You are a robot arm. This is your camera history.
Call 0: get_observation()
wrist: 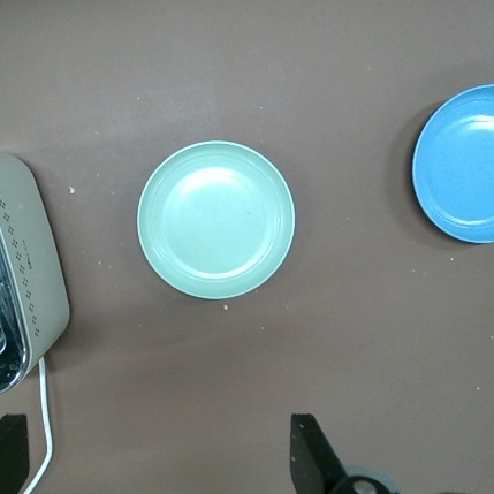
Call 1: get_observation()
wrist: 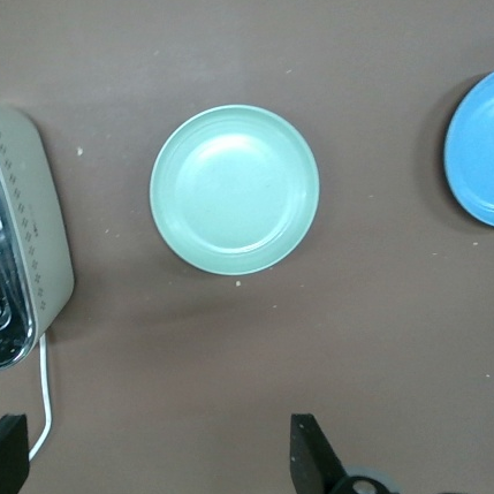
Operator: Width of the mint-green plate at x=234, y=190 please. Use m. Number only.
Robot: 0.201
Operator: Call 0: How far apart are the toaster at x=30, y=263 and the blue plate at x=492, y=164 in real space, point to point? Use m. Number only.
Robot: 0.585
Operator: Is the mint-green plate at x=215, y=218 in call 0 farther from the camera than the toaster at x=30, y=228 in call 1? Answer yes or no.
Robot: Yes
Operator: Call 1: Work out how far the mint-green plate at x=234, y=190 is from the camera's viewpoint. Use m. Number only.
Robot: 0.543
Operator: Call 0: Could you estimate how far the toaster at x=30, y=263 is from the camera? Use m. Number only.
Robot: 0.469
